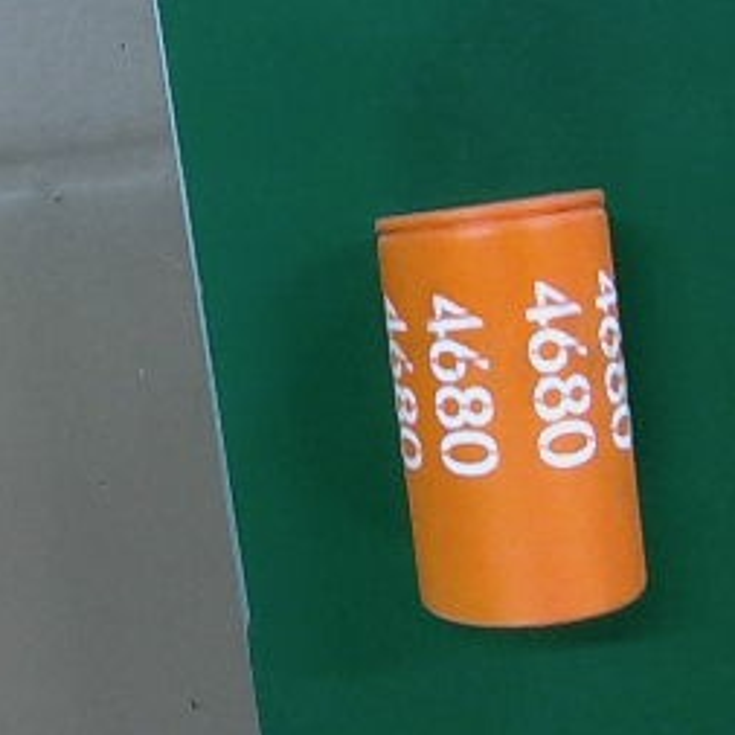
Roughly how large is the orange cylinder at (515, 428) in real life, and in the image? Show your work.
Actual span ≈ 8.4 cm
Endpoints: (489, 205), (539, 626)
Span in the image = sqrt((539 - 489)^2 + (626 - 205)^2) = 424 px
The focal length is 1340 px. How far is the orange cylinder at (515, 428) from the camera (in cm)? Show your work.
Distance from the camera = focal length * actual span / span in the image = 1340 * 8.4 / 424 = 26.5 cm
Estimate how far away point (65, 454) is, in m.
0.38
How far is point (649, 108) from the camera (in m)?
0.28
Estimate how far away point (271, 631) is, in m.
0.30
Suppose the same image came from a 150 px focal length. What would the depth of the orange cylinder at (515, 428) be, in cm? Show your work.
Distance from the camera = focal length * actual span / span in the image = 150 * 8.4 / 424 = 3.0 cm
